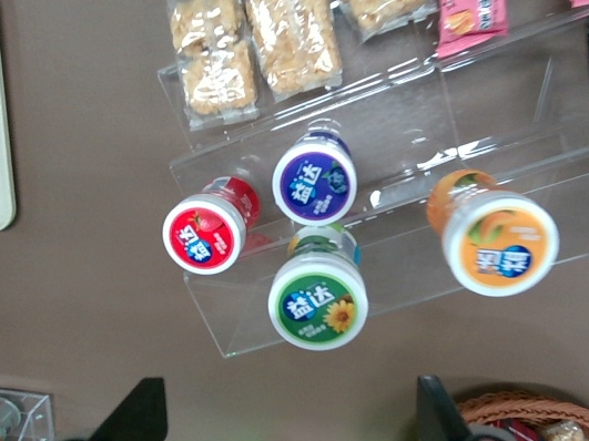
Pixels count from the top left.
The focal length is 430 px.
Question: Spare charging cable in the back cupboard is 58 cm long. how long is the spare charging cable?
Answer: 58 cm

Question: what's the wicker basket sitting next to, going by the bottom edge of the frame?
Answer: It's next to the dark gripper finger at the lower right.

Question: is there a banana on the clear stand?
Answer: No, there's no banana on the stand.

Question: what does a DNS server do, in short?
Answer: Translates domain names to IP addresses

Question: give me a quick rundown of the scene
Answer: A clear plastic tiered stand sits on a brownish-grey surface, with four small white-lidded bottles on or around it. The lids have red, purple, green and orange labels. Wrapped snacks sit on the upper part of the stand, and part of a woven basket shows at the bottom right.

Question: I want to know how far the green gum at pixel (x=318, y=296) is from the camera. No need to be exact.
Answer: 23 centimeters

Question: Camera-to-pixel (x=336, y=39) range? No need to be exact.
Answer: 40 centimeters

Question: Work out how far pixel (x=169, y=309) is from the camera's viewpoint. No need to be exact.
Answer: 52 centimeters

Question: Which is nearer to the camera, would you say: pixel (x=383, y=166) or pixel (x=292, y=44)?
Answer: Pixel (x=292, y=44)

